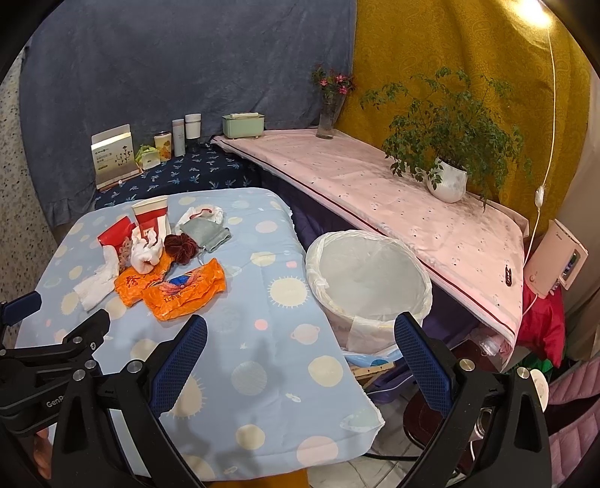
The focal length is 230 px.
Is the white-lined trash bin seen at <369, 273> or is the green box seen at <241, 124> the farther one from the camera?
the green box
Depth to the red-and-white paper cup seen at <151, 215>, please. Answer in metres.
0.420 metres
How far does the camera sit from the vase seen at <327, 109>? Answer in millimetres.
1111 millimetres
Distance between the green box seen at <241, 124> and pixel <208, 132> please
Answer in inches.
8.9 inches
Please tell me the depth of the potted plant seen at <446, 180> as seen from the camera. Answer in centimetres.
66.4 centimetres
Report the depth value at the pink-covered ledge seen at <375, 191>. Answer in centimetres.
67.9 centimetres
